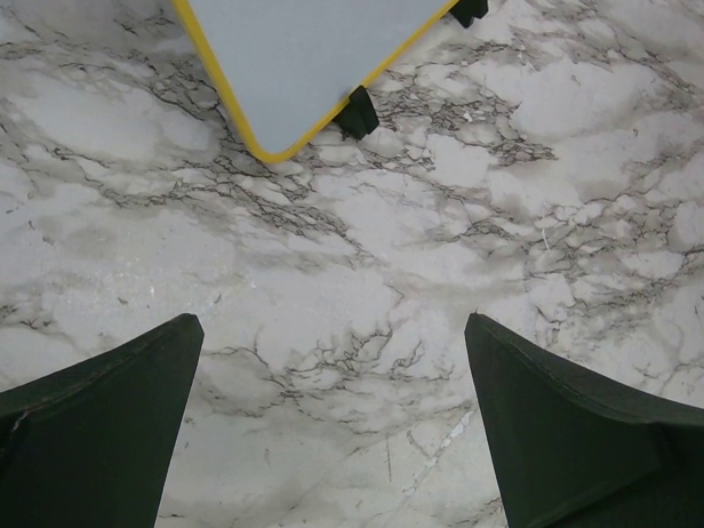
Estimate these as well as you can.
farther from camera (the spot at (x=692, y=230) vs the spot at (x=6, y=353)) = spot at (x=692, y=230)
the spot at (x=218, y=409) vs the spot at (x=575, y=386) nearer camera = spot at (x=575, y=386)
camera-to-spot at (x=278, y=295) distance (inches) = 11.7
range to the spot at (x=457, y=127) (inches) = 14.2
